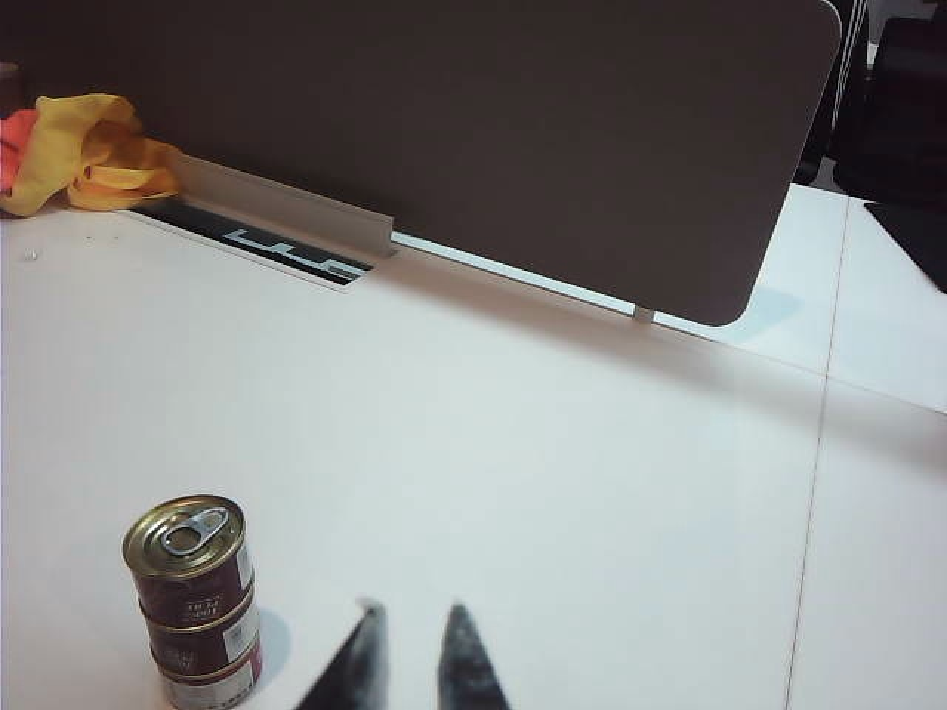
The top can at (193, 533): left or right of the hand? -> Left
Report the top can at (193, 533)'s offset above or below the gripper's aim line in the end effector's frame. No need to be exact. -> Down by 16 cm
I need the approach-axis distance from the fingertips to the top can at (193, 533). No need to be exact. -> Roughly 17 cm
